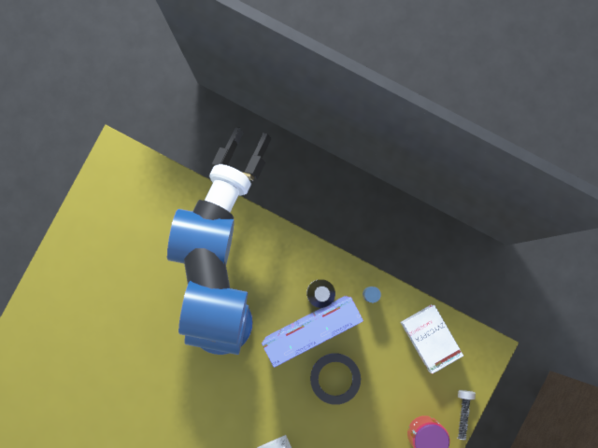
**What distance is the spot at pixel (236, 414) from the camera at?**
roughly 7.7ft

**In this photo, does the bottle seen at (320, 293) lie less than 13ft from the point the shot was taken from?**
yes

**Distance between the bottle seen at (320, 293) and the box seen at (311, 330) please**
roughly 0.3ft

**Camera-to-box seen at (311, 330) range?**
roughly 6.8ft

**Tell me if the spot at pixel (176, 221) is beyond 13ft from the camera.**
no

